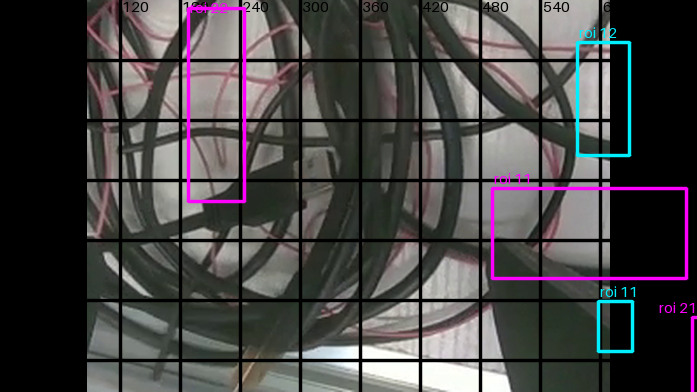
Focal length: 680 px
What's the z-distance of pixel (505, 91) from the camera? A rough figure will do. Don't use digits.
Two hundred three millimetres
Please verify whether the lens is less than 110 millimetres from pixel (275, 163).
No
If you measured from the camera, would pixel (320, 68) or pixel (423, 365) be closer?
Pixel (320, 68)
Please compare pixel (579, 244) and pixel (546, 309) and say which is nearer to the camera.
Pixel (546, 309)
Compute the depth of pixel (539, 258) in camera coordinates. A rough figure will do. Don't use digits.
One hundred thirty-one millimetres
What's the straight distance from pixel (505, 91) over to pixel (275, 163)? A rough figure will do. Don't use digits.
Seventy-four millimetres
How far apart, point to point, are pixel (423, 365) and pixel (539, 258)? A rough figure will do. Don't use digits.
One hundred fifteen millimetres
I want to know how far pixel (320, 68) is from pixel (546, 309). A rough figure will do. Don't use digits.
One hundred three millimetres
